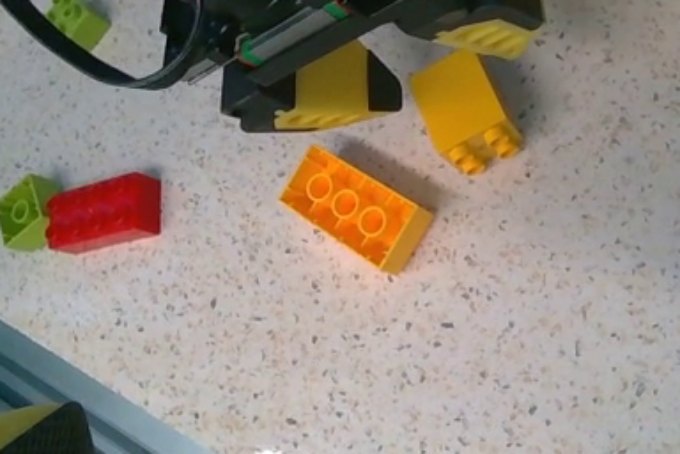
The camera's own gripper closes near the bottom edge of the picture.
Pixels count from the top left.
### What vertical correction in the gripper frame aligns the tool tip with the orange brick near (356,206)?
down: 7.2 centimeters

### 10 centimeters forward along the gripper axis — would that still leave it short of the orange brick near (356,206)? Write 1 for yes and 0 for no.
1

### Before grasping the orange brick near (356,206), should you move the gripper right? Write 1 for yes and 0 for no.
0

